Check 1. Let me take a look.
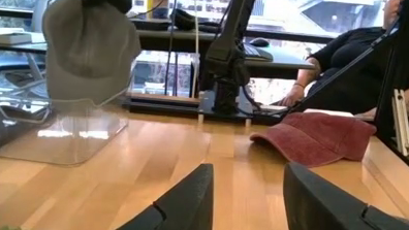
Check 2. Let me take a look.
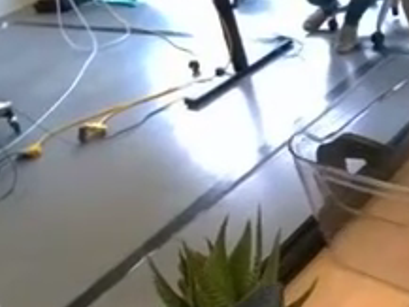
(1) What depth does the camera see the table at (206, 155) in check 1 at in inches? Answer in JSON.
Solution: {"answer_in": 23.3}
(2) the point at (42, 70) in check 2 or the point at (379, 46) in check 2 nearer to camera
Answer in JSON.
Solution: {"answer": "point at (379, 46) in check 2"}
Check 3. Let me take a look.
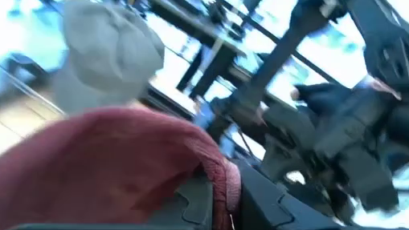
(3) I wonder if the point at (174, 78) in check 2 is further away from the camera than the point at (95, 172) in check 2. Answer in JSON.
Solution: {"answer": true}
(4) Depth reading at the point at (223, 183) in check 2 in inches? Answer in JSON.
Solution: {"answer_in": 92.4}
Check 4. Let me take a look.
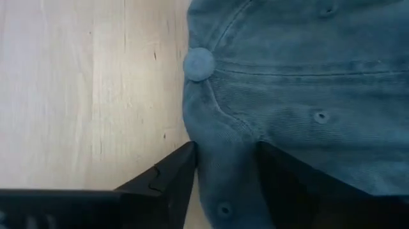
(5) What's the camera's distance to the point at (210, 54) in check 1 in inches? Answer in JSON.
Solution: {"answer_in": 28.7}
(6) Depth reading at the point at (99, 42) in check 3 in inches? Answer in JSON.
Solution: {"answer_in": 17.1}
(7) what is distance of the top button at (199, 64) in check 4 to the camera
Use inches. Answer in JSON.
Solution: {"answer_in": 4.3}
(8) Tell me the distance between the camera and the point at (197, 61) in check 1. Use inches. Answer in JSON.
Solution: {"answer_in": 47.4}
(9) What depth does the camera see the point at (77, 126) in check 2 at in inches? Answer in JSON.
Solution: {"answer_in": 125.1}
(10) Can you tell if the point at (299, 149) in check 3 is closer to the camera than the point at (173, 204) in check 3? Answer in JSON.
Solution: {"answer": false}
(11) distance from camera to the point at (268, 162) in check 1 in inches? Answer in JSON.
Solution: {"answer_in": 22.6}
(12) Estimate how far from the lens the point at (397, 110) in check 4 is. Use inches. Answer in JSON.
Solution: {"answer_in": 3.9}
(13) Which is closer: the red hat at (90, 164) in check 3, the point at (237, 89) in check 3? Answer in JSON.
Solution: {"answer": "red hat at (90, 164) in check 3"}
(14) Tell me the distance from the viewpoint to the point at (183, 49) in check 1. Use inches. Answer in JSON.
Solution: {"answer_in": 47.0}
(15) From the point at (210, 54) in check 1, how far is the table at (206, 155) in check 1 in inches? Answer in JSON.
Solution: {"answer_in": 9.6}
